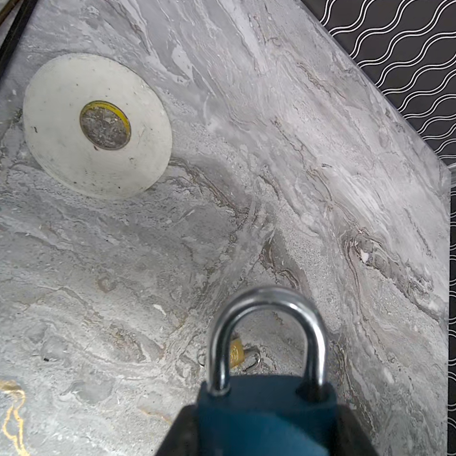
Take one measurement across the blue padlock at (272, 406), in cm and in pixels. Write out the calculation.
True size ≈ 3.5 cm
Endpoints: (197, 406), (336, 406)
Size in pixels = 336 − 197 = 139 px
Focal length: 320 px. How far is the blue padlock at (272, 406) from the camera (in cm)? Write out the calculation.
Distance = focal length × true size / size in pixels = 320 × 3.5 / 139 = 8.1 cm
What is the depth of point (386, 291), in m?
0.531
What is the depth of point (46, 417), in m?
0.236
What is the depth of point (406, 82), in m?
0.629
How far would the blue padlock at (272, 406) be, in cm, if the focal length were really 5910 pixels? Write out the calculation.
Distance = focal length × true size / size in pixels = 5910 × 3.5 / 139 = 148.8 cm
